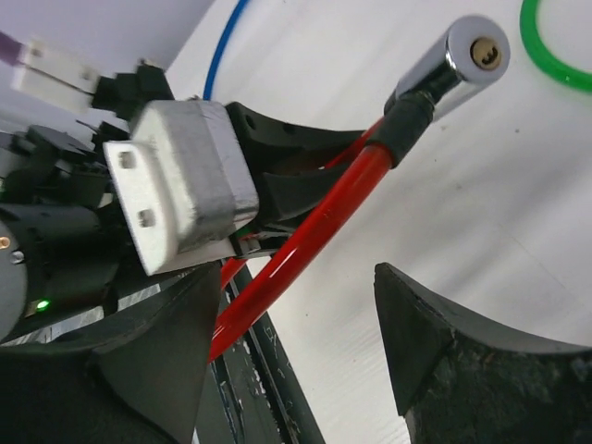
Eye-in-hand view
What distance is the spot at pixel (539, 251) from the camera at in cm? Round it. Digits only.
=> 26
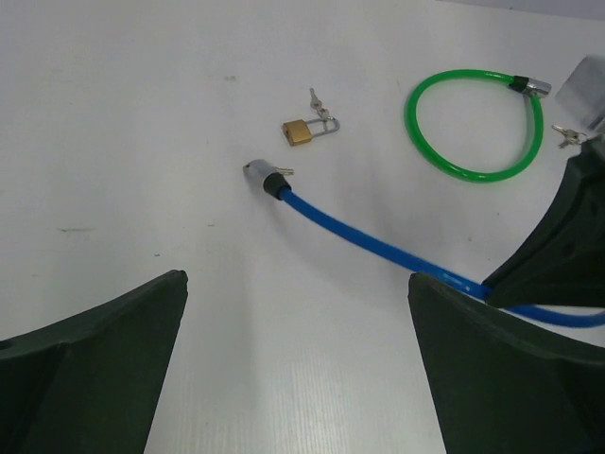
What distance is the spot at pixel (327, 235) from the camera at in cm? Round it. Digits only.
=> 41
